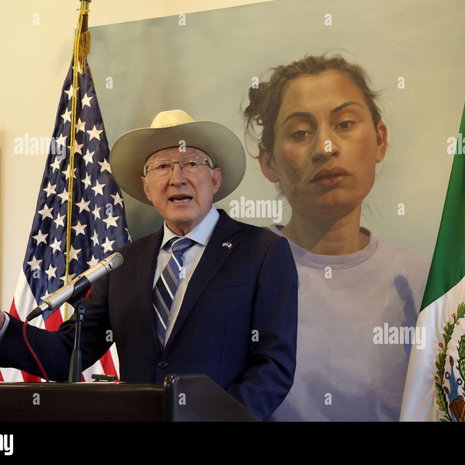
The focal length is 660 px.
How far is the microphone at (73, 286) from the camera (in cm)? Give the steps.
Opposite edges: (27, 320), (123, 258)
Real span parallel to the image plane ~ 28.2 cm
Span in pixels = sqrt((123 - 27)**2 + (320 - 258)**2) = 114 px
Depth = focal length * real span / span in pixels = 660 * 28.2 / 114 = 163.3 cm
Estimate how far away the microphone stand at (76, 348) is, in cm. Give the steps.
Opposite edges: (81, 298), (74, 382)
Real span parallel to the image plane ~ 20.4 cm
Span in pixels = sqrt((81 - 74)**2 + (382 - 298)**2) = 84 px
Depth = focal length * real span / span in pixels = 660 * 20.4 / 84 = 160.3 cm
